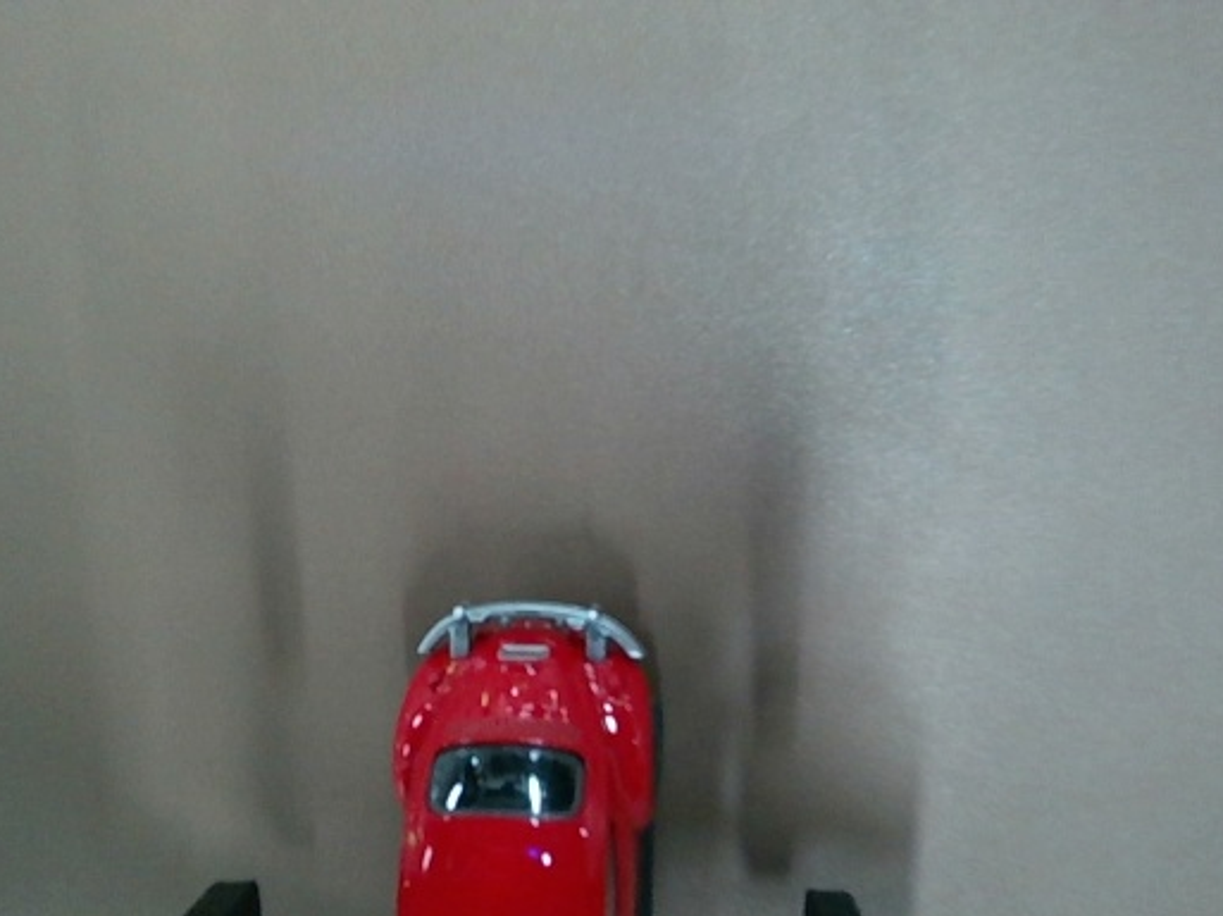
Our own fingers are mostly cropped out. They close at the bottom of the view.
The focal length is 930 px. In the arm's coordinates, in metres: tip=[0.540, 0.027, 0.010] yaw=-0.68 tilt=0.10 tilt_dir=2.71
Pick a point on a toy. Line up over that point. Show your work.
Toy: at (523, 859)
Where the gripper would land: (540, 912)
Gap right in the picture ≈ 0.002 m
Gap up in the picture ≈ 0.022 m
Picture right, in the arm's axes = (cos(yaw), sin(yaw)) = (cos(-0.68), sin(-0.68)) = (0.778, -0.629)
Picture up, in the arm's axes = (-sin(yaw), cos(yaw)) = (0.629, 0.778)
Move = gap right × picture right + gap up × picture up = 0.002 × (0.778, -0.629) + 0.022 × (0.629, 0.778) = (0.015, 0.016) m
New position = tip + move = (0.540, 0.027) + (0.015, 0.016) = (0.555, 0.043) m
Distance to move = √(0.015² + 0.016²) = 0.022 m
Already lined up (within 0.02 m)? 0.022 ≥ 0.02, so no
